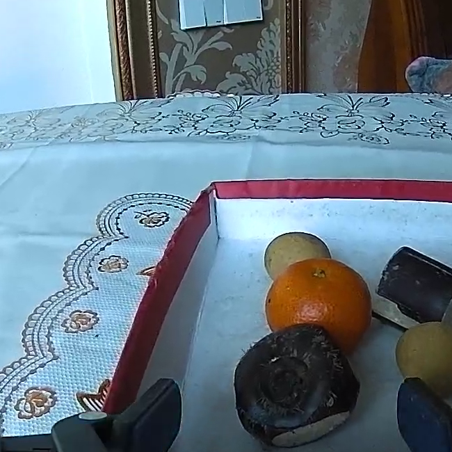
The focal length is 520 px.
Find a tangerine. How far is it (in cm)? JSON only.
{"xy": [313, 292], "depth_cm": 19.8}
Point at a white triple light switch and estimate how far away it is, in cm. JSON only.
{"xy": [208, 0], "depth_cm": 80.7}
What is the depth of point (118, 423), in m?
0.106
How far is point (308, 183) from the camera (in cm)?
27.9
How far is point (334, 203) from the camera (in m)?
0.279
